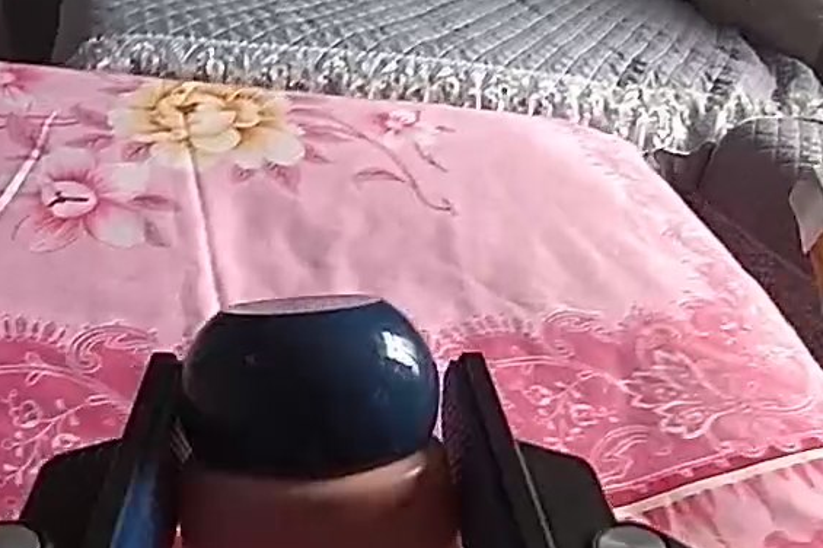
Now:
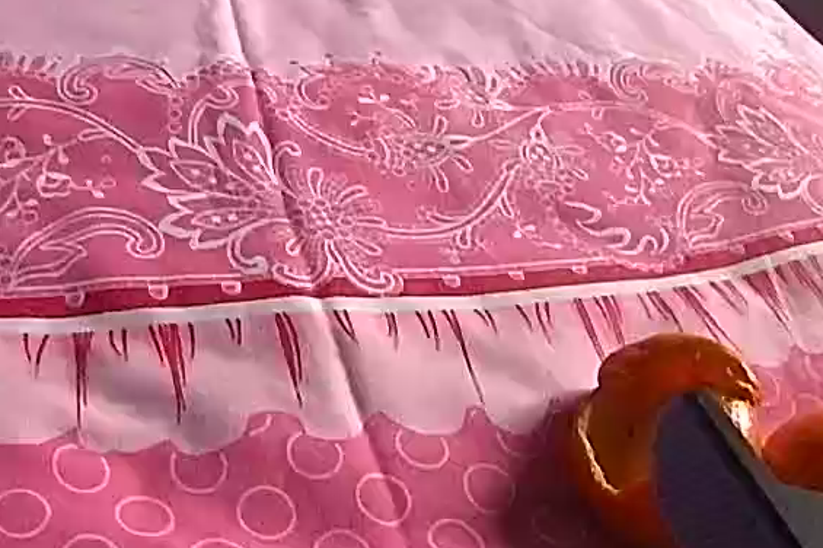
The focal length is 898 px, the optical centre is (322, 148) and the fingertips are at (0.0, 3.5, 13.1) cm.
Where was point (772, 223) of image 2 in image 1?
[674, 463]
